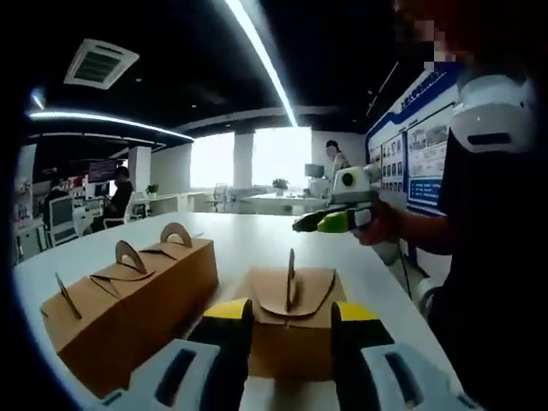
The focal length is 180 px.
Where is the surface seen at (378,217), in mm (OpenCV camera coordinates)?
(152, -5, 276)

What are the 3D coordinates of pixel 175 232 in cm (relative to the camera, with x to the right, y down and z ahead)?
(-17.3, 1.8, 24.2)

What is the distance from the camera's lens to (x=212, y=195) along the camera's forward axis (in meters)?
4.542

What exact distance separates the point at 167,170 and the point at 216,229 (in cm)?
573.2

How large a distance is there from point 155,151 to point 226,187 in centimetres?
340.3

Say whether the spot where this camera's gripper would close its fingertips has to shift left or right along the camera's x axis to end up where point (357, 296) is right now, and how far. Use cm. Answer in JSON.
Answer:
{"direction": "right", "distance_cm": 11.6}

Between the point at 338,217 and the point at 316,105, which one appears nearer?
the point at 338,217

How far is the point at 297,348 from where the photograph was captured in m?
0.108

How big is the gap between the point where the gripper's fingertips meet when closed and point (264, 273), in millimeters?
51

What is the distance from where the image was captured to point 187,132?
4166 mm

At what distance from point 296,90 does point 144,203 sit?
4.009 m

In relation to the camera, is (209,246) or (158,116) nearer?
(209,246)

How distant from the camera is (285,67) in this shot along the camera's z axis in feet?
6.696

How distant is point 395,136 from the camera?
2468 mm

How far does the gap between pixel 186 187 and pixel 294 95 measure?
3.993m

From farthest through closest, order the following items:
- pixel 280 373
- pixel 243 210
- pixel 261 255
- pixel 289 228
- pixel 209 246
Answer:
pixel 243 210, pixel 289 228, pixel 261 255, pixel 209 246, pixel 280 373

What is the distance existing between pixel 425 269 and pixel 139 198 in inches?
220.18

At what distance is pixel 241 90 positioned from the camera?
8.610 feet

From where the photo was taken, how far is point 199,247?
0.787ft

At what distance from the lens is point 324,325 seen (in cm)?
10.4

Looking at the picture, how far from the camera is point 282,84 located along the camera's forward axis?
90.86 inches

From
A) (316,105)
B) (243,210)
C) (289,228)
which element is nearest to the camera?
(289,228)

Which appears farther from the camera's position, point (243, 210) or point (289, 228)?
point (243, 210)

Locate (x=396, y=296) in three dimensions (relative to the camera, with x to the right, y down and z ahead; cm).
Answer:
(18.8, 13.1, 25.2)

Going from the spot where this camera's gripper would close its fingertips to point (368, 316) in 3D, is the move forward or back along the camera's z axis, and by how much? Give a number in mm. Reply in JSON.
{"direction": "back", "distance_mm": 46}

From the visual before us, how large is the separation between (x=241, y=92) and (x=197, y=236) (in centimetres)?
329.9

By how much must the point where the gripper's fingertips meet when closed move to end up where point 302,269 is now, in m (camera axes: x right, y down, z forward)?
(0.018, 0.000, 0.060)
